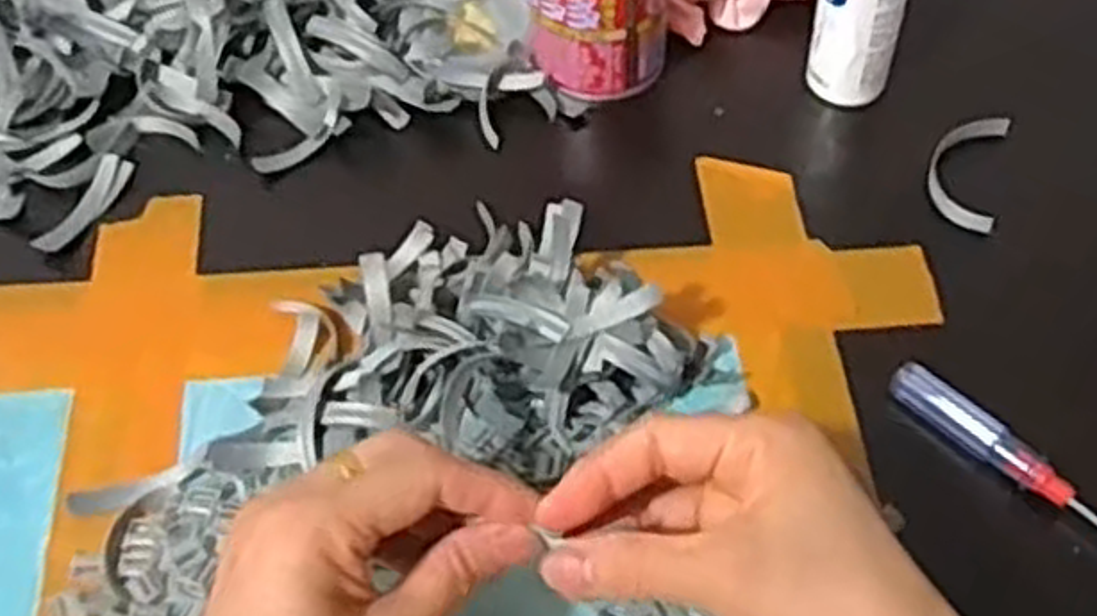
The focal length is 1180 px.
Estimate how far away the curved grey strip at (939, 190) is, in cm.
54.9
